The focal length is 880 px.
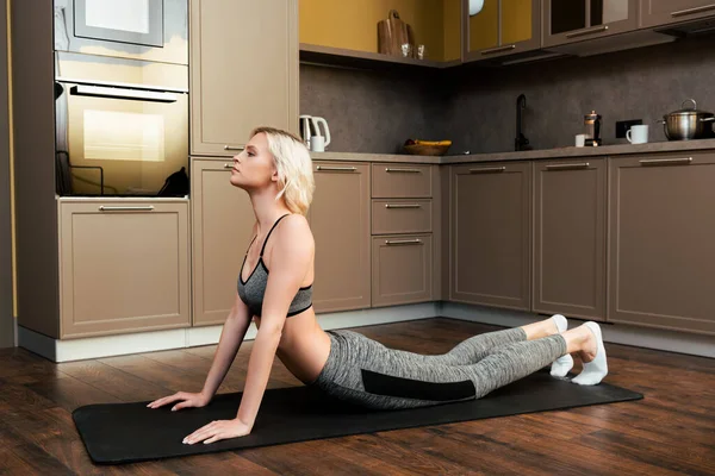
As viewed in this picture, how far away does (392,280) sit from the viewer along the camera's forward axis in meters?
4.96

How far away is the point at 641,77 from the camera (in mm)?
4621

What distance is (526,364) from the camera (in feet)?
9.27

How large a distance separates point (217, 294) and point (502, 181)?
1.64 meters

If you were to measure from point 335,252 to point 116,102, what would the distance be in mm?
1433

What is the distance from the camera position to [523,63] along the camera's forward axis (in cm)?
522

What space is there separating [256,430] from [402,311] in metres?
2.66

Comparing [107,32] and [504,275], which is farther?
[504,275]

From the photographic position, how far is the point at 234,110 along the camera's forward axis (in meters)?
4.27

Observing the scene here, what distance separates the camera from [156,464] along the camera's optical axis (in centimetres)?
221

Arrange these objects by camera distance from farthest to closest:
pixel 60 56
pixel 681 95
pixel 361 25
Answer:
pixel 361 25
pixel 681 95
pixel 60 56

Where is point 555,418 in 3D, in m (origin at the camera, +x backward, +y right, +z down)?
(-2.70, 0.61, 0.56)

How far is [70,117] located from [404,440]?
86.4 inches

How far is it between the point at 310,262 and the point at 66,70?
1.86 m

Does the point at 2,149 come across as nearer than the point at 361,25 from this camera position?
Yes

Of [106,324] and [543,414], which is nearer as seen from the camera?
[543,414]

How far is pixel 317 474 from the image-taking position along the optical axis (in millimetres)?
2139

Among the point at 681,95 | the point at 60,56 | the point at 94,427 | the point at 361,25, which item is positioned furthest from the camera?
the point at 361,25

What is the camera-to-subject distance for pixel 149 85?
398 centimetres

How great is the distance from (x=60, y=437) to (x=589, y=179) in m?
2.77

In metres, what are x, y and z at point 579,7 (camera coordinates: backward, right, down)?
(-4.47, 1.13, -1.17)

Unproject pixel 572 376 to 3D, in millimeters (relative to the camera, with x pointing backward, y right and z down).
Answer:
(-3322, 815, 526)

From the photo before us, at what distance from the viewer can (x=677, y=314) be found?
3895 millimetres
